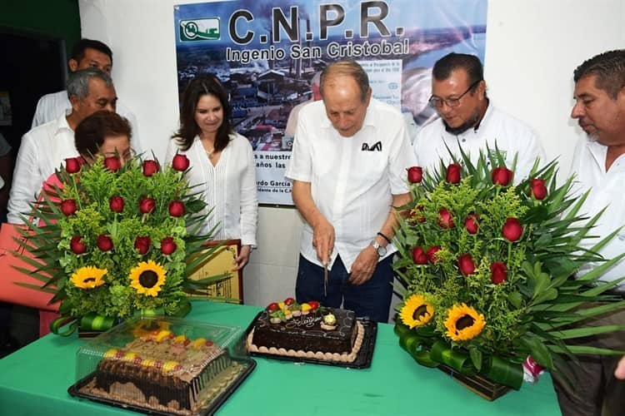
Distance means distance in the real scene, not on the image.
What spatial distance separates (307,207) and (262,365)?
3.31ft

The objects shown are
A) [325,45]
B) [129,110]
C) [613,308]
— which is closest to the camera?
[613,308]

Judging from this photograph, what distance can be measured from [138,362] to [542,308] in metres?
1.08

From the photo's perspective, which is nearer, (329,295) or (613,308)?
(613,308)

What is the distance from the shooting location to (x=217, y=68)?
3.10 m

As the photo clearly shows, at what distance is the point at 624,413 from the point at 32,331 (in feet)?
9.13

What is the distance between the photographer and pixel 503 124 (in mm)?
2227

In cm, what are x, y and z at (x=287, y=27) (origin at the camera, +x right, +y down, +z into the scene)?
(-16, -113, 288)

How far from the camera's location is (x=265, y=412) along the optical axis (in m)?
1.19

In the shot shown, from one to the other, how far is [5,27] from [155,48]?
3.11ft

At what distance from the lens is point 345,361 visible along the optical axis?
4.58 ft

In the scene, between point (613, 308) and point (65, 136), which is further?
point (65, 136)

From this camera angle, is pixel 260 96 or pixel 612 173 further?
pixel 260 96

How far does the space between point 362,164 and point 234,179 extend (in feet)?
2.62

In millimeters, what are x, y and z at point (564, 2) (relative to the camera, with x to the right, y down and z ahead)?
(1322, -1078, 2422)

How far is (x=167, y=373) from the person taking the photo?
1206 millimetres

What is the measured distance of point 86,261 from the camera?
4.90 feet

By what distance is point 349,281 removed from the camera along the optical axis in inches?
90.6

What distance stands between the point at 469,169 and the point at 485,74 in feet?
4.91

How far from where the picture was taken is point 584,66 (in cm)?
195

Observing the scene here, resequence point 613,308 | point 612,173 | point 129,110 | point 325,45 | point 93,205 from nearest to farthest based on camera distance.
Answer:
point 613,308
point 93,205
point 612,173
point 325,45
point 129,110

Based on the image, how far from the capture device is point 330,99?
6.57ft

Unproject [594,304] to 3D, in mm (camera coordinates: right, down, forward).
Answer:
(1007, 344, 1648)
